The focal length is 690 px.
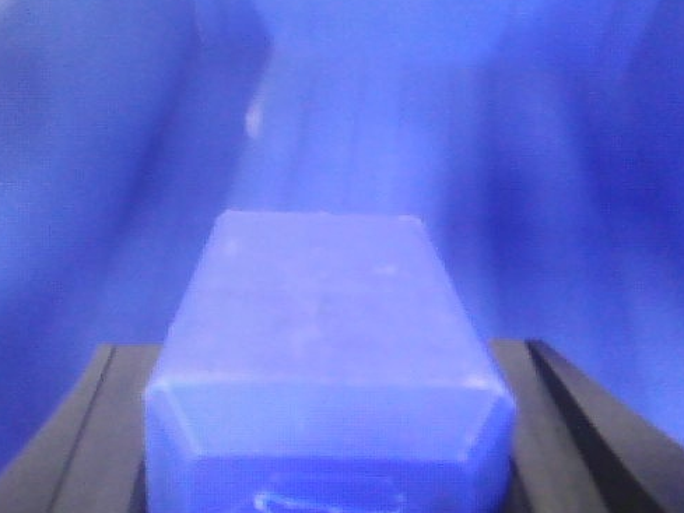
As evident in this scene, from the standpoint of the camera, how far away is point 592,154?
45.4cm

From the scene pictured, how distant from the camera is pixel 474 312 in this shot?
37.7 centimetres

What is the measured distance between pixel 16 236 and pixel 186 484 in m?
0.244

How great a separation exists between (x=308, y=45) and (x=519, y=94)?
15.6 centimetres

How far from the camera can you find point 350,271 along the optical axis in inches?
3.91

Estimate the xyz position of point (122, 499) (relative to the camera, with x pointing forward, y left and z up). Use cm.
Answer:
(7.5, 2.3, -2.6)

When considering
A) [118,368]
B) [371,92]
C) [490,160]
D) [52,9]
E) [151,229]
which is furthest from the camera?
[371,92]

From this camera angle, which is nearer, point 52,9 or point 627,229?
point 52,9

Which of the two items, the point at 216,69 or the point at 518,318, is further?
the point at 216,69

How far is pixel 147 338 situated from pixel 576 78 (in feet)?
1.141

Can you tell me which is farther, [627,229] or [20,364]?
[627,229]

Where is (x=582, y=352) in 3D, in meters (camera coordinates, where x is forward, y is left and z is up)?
(0.365, -0.123, -0.049)

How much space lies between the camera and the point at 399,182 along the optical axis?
0.431 metres

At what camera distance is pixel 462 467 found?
0.252 feet

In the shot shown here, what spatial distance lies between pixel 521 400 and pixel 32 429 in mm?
280

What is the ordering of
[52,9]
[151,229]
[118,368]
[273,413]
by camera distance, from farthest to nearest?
[151,229] > [52,9] > [118,368] > [273,413]

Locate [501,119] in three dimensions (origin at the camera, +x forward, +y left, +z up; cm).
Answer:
(47.0, -10.8, 9.4)

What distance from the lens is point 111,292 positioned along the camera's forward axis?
0.370 metres

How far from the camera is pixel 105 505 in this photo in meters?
0.074

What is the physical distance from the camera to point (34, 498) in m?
0.075

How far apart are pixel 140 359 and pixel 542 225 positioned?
353 millimetres

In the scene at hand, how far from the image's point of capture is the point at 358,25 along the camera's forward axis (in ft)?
1.597

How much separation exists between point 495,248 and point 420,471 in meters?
0.338
